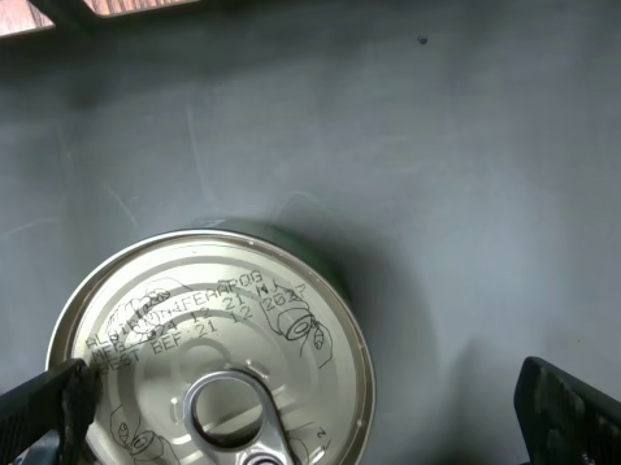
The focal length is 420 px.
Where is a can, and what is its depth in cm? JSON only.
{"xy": [205, 301], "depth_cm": 9.5}
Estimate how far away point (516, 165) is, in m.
0.12
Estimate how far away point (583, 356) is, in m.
0.13
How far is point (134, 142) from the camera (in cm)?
11.9
